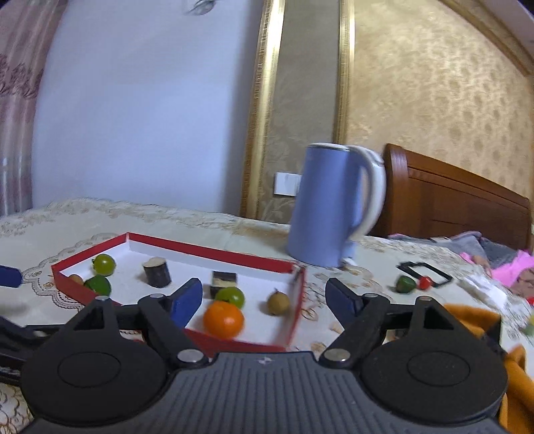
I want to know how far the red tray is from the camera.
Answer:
24.3 centimeters
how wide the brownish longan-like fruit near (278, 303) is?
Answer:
2.9 centimeters
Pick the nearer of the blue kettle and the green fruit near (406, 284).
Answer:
the green fruit
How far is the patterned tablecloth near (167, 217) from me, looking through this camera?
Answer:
65.2 centimeters
